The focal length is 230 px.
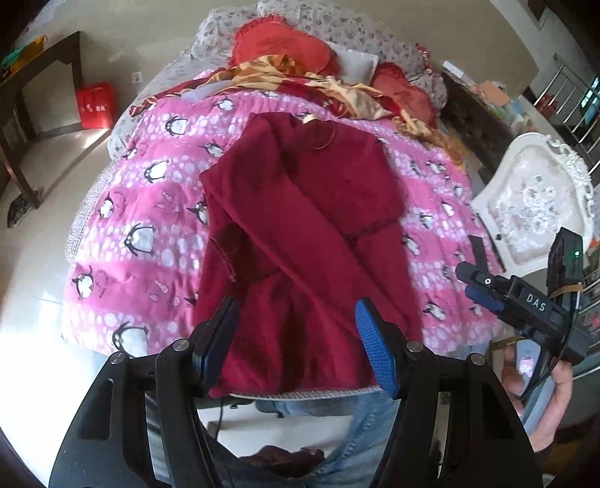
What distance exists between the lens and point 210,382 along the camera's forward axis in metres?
0.071

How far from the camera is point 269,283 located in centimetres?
29.8

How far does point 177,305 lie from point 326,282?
0.198 meters

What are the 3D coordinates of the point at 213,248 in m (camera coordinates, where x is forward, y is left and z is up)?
(0.287, 0.108, -0.002)

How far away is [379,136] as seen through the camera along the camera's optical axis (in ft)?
1.623

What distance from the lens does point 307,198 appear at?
37.1 cm

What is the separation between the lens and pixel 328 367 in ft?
0.873

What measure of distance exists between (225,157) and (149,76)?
4.217 ft

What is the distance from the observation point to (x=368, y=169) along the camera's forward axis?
433 millimetres

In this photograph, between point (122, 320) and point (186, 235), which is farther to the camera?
point (186, 235)

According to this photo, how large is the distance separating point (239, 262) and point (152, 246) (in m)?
0.123

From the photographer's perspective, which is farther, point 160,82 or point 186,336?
point 160,82

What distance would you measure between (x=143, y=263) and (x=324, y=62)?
840mm

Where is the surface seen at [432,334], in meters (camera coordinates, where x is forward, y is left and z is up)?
(0.319, -0.225, -0.147)

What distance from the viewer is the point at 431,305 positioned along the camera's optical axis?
0.360m

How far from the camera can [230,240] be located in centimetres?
30.2

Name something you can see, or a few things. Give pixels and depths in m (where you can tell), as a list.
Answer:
- white ornate chair (533, 210)
- dark red sweater (300, 233): 0.331 m
- pink penguin quilt (150, 225): 0.274 m
- dark desk (76, 60)

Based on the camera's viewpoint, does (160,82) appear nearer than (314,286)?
No
